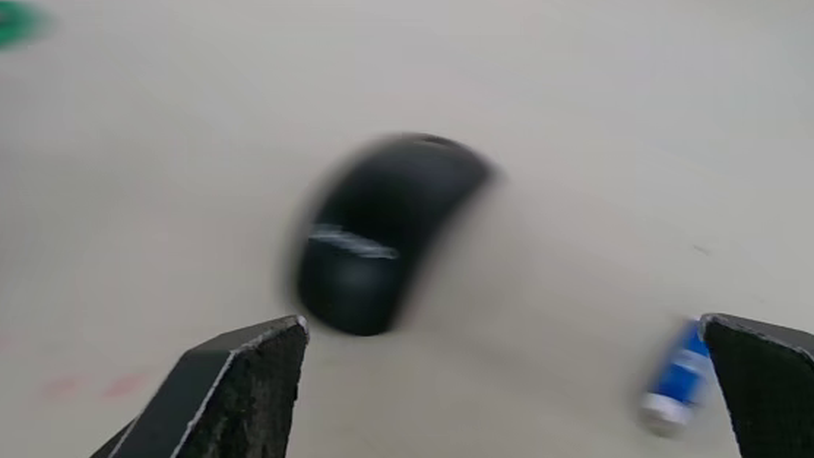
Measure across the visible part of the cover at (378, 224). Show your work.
Physical size ~ 4.9 cm
Edges: (327, 191), (425, 255)
Apparent size = sqrt((425 - 327)**2 + (255 - 191)**2) = 117 px
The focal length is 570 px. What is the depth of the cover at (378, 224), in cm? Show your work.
Distance from the camera = focal length * physical size / apparent size = 570 * 4.9 / 117 = 23.9 cm
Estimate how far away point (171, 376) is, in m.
0.068
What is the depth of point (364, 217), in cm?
22.3
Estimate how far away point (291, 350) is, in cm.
9.4
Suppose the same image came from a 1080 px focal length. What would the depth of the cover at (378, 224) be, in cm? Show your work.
Distance from the camera = focal length * physical size / apparent size = 1080 * 4.9 / 117 = 45.2 cm
